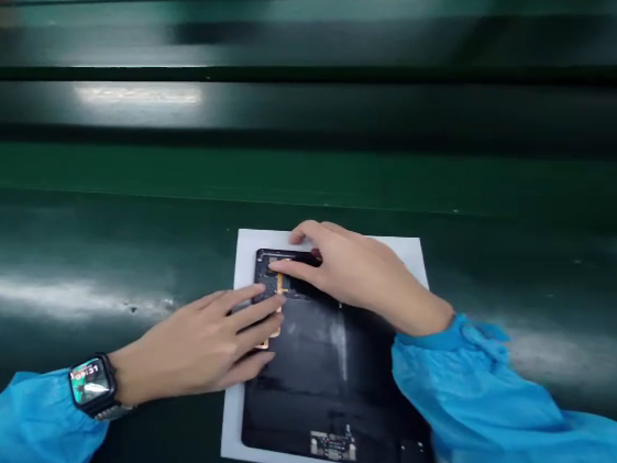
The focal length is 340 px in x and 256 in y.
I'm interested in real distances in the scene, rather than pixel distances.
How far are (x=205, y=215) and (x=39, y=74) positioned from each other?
26.10 inches

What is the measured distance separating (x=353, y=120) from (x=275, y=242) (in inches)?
13.05

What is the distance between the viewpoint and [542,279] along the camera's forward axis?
0.46 m

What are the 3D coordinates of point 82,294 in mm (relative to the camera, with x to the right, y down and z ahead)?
(-247, 99, 335)

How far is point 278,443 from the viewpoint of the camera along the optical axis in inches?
13.19

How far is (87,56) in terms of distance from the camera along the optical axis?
0.59m

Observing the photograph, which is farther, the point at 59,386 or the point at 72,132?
the point at 72,132

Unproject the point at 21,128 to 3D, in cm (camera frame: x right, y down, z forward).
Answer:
(-43.2, -21.3, 40.7)

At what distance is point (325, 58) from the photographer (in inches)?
26.55

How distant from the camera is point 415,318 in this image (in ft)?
1.04

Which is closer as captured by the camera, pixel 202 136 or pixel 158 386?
pixel 158 386

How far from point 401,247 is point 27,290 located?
430 mm

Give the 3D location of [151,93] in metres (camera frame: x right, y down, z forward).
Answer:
(-0.242, -0.298, 0.485)

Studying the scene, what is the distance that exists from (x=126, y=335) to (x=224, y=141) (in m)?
0.37

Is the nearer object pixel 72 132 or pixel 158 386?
pixel 158 386

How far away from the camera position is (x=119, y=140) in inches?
17.34

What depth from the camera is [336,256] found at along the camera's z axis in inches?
13.53

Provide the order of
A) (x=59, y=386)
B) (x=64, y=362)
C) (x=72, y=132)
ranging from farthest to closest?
1. (x=72, y=132)
2. (x=64, y=362)
3. (x=59, y=386)

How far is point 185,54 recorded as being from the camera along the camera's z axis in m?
0.61

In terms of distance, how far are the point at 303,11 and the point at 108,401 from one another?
855mm

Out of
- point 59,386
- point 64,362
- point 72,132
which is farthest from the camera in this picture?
point 72,132

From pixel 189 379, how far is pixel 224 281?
13.4 cm

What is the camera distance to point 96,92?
18.15 inches
